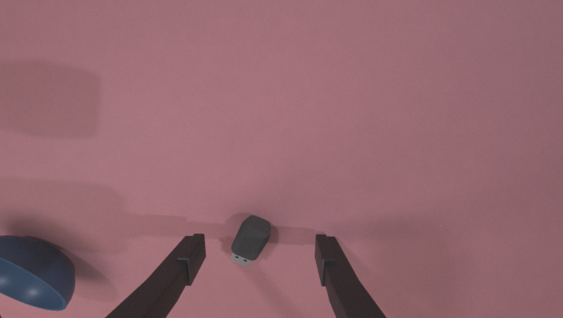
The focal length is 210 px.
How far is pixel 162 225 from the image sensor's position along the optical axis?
133 millimetres

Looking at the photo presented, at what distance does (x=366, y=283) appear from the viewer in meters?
0.13

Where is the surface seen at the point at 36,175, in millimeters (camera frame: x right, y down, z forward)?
(-147, 10, 128)

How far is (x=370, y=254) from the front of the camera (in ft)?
0.38

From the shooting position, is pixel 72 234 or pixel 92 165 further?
pixel 72 234

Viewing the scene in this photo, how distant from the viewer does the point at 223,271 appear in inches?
5.92

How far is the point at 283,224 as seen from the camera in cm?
11.5

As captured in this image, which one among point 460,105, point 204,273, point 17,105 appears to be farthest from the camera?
point 204,273

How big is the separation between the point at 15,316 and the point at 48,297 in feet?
0.81

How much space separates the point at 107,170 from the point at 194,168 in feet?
0.17

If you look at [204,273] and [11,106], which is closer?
[11,106]

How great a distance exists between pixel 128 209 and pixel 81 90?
0.07 meters

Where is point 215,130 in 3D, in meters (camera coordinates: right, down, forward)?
(-0.028, -0.012, 0.091)

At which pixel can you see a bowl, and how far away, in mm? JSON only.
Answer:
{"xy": [40, 267], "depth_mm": 150}

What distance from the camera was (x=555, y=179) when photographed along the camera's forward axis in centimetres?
7.8

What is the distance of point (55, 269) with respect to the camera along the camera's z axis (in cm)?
15.7

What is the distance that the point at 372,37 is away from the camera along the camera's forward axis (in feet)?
0.21

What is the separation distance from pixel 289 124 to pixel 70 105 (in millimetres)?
101

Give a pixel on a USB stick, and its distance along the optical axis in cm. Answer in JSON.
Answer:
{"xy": [250, 240], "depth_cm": 11.0}
